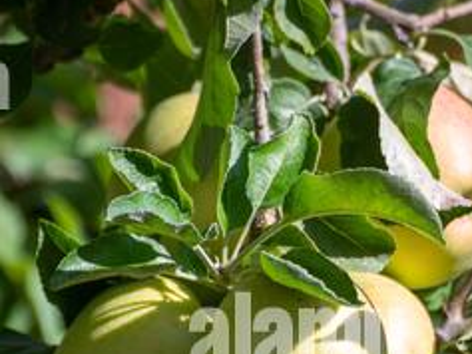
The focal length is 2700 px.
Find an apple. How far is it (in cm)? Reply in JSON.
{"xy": [465, 177], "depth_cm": 110.1}
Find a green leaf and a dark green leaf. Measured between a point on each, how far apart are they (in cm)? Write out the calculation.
Green leaf: pixel (212, 106), depth ≈ 104.6 cm
Dark green leaf: pixel (363, 199), depth ≈ 97.8 cm
Difference across the image ≈ 7.0 cm
Depth difference = 104.6 - 97.8 = 6.8 cm
Distance = √(difference across the image² + depth difference²) = √(7.0² + 6.8²) = 9.8 cm
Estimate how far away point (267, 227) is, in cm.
100.3
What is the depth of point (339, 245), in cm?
101.0
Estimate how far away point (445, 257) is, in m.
1.088
